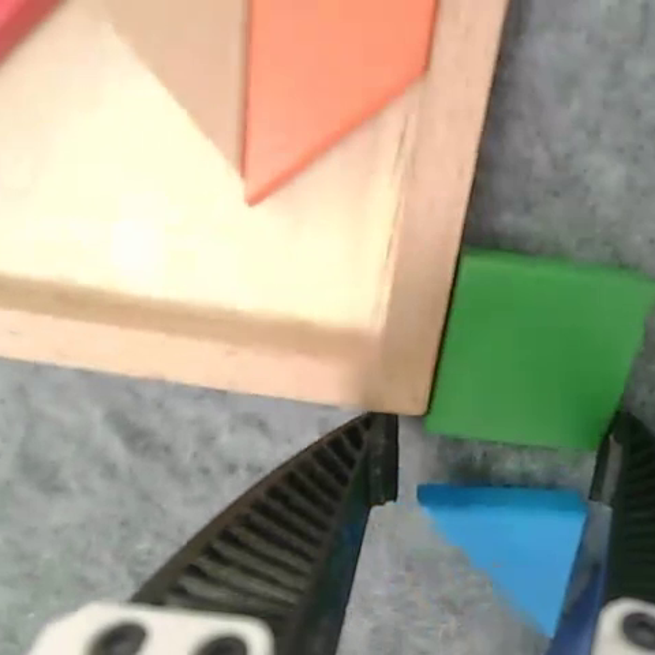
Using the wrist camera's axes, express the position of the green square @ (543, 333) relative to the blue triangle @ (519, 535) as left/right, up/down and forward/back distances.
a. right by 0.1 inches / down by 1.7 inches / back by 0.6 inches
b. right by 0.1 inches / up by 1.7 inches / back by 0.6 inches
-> b
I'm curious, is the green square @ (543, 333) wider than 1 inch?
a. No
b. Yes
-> b
